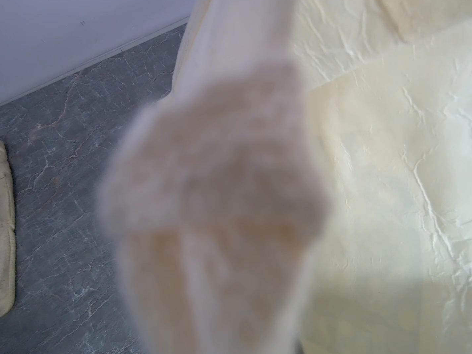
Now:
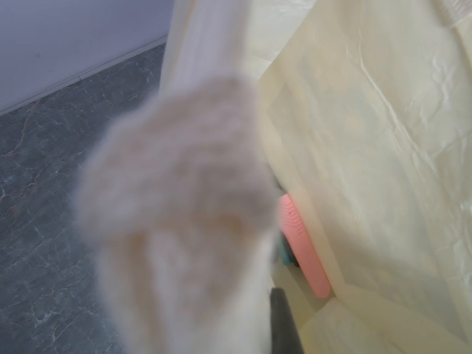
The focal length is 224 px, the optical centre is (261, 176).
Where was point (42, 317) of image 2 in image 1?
[79, 291]
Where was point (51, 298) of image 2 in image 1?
[88, 274]
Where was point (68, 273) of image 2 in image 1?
[105, 249]
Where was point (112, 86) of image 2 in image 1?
[153, 58]
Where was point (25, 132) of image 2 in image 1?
[68, 103]
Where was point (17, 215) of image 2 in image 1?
[58, 186]
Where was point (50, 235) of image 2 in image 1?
[88, 209]
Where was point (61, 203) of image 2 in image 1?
[100, 178]
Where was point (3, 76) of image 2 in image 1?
[49, 44]
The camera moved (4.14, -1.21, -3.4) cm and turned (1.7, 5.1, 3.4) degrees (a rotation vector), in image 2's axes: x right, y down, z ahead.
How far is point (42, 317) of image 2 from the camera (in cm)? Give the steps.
In image 1: (79, 291)
Lens distortion: small, but non-square pixels can throw off triangulation
Estimated depth ≈ 32.2 cm
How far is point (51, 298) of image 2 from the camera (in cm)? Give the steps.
In image 1: (88, 274)
Lens distortion: small, but non-square pixels can throw off triangulation
Estimated depth ≈ 32.7 cm
